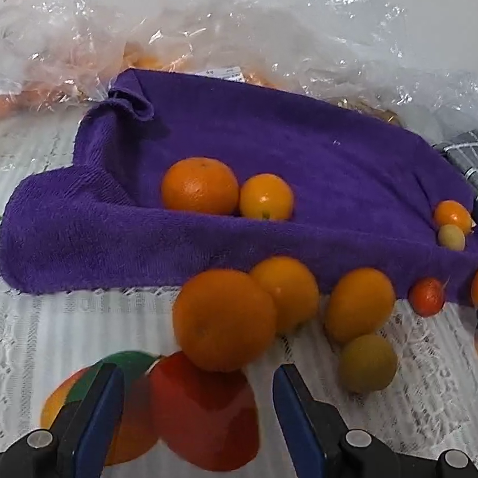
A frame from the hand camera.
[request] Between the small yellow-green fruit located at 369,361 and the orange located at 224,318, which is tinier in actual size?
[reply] small yellow-green fruit
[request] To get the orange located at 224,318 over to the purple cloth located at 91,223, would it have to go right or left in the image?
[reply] left
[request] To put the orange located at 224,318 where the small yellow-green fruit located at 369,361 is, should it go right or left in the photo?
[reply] right
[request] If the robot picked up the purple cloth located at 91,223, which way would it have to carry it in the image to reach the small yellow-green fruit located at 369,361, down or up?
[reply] down
